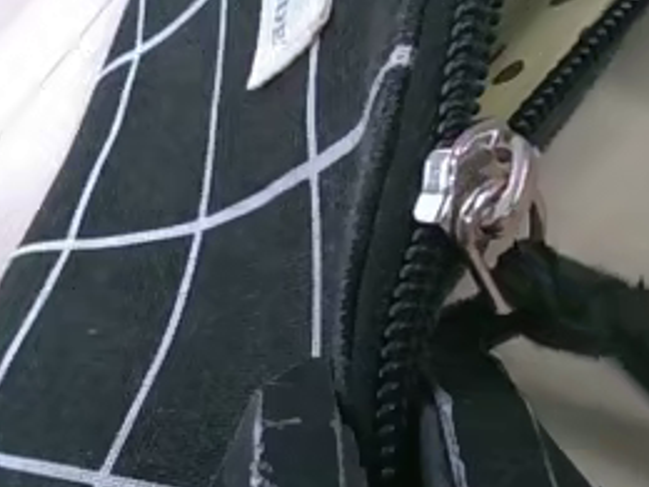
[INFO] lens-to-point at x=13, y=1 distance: 233 mm
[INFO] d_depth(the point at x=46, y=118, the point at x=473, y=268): 126 mm
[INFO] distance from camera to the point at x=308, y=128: 125 mm
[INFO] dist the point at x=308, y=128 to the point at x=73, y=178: 71 mm
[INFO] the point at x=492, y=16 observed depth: 90 mm
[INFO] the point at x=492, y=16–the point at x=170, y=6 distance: 111 mm
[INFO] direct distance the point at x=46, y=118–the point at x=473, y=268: 147 mm
